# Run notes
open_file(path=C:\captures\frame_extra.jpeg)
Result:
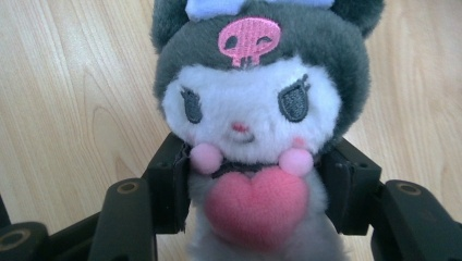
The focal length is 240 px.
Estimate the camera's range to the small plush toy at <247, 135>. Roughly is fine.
7 centimeters.
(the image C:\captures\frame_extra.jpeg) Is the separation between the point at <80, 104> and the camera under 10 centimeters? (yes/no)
No.
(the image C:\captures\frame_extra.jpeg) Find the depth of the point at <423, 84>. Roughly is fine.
17 centimeters.
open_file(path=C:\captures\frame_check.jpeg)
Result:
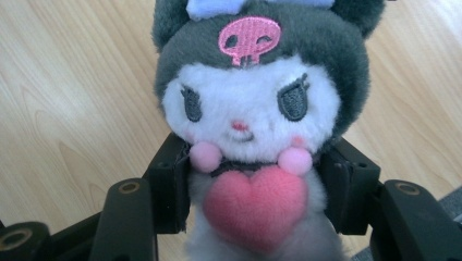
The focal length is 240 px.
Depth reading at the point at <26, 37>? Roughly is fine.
26 centimeters.
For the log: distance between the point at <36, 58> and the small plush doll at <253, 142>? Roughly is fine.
30 centimeters.
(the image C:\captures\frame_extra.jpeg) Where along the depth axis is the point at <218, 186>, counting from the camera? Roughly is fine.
8 centimeters.
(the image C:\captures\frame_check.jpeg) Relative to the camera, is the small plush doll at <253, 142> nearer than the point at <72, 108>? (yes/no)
Yes.
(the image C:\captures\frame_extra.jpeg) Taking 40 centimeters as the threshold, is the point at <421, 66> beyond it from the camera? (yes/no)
No.
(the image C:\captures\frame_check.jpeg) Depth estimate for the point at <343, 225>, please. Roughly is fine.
7 centimeters.
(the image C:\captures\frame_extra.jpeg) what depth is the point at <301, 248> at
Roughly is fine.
7 centimeters.
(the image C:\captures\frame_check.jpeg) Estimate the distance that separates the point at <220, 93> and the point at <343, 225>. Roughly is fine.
6 centimeters.
